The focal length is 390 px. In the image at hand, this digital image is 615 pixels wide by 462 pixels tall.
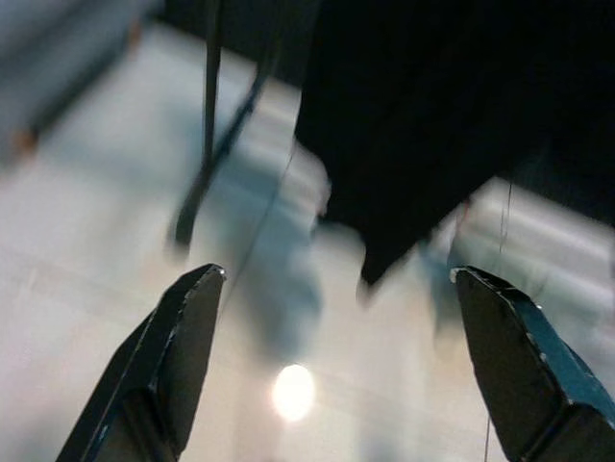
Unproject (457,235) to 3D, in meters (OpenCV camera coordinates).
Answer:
(0.339, 0.008, 0.901)

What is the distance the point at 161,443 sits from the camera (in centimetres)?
7.1

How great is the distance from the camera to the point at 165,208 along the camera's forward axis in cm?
81.8

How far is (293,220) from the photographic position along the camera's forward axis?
2.841 ft

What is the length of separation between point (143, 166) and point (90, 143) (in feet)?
0.413

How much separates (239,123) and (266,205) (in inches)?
7.68

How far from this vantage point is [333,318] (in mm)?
798

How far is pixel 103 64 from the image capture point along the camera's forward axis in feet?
3.012

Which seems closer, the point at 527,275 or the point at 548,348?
the point at 548,348

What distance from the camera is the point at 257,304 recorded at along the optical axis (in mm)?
781

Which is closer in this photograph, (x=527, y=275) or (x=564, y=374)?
(x=564, y=374)

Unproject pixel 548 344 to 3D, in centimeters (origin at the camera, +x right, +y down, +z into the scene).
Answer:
(4.5, 2.1, 7.3)

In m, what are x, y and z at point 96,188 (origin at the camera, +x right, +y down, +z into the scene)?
(-0.448, -0.091, 0.809)

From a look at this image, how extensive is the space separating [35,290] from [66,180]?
0.778ft

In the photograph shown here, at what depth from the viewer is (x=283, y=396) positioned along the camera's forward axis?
713 mm

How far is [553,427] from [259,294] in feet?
2.431

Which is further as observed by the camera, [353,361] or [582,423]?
[353,361]

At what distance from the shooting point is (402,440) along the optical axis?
72.2 centimetres

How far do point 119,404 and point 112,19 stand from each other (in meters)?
0.941

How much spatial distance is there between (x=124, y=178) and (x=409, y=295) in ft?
2.173

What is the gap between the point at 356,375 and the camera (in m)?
0.755
